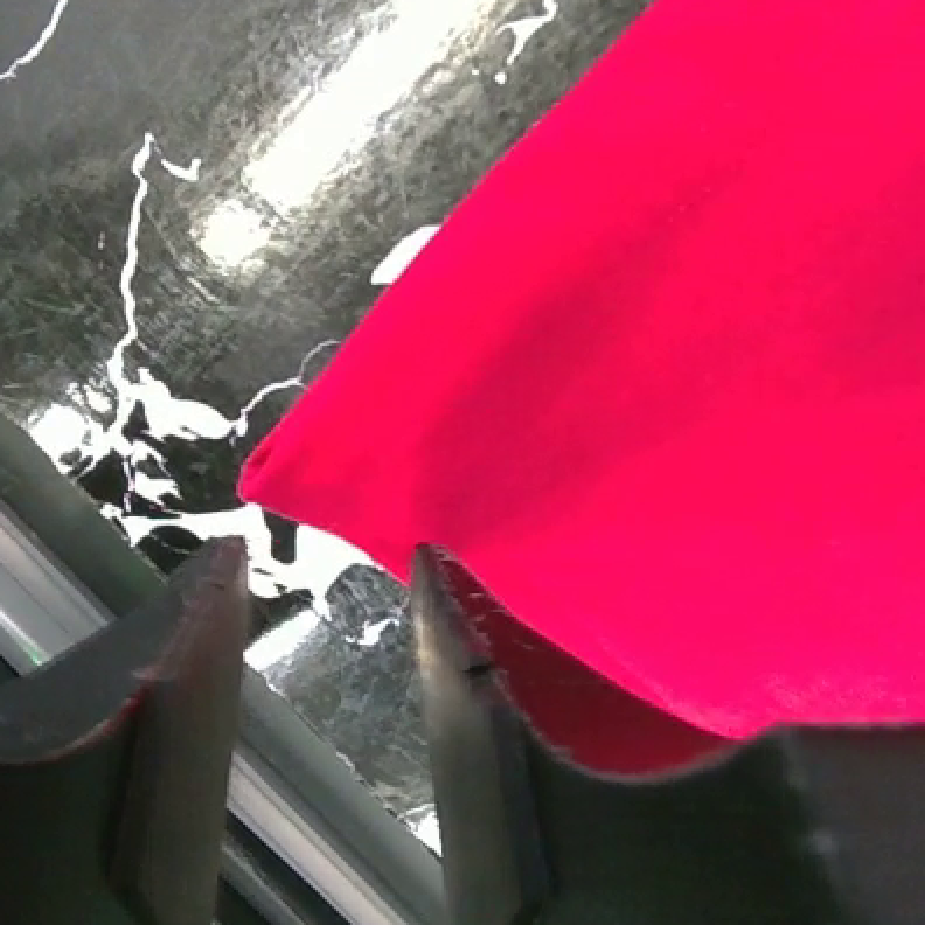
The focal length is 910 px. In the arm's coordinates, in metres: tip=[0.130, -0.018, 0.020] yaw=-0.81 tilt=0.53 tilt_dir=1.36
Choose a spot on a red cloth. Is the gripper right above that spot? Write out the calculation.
Red cloth: pixel (722, 381)
Going straight down, the gripper lands at: (343, 548)
Gap right in the image ≈ 0.055 m
Gap up in the image ≈ 0.037 m
Image right, in the arm's axes = (cos(yaw), sin(yaw)) = (cos(-0.81), sin(-0.81)) = (0.689, -0.724)
Image up, in the arm's axes = (-sin(yaw), cos(yaw)) = (0.724, 0.689)
Move = gap right × image right + gap up × image up = 0.055 × (0.689, -0.724) + 0.037 × (0.724, 0.689) = (0.065, -0.014) m
New position = tip + move = (0.130, -0.018) + (0.065, -0.014) = (0.195, -0.032) m
Length of the move = √(0.065² + (-0.014)²) = 0.066 m
Lined up (within 0.02 m)? 0.066 ≥ 0.02, so no
